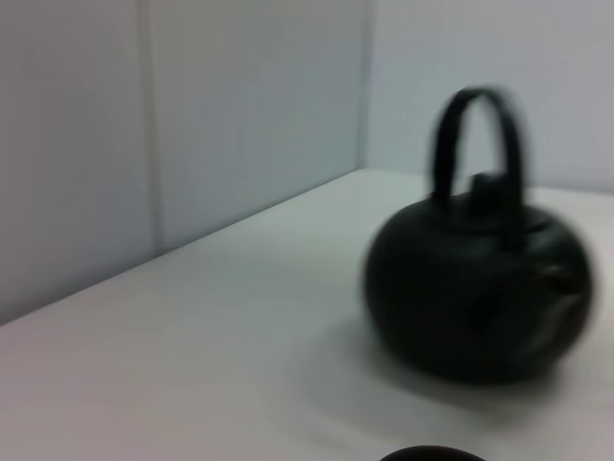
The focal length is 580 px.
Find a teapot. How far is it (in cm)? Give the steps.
Pixel: (475, 297)
Opposite edges: (411, 205), (591, 303)
Size in the image = sqrt((591 - 411)**2 + (303 - 205)**2) = 205 px
Physical size ~ 11.0 cm
Depth = focal length * physical size / size in the image = 580 * 11.0 / 205 = 31.1 cm
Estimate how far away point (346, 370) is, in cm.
34.6
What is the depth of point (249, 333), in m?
0.390
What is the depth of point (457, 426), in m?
0.296
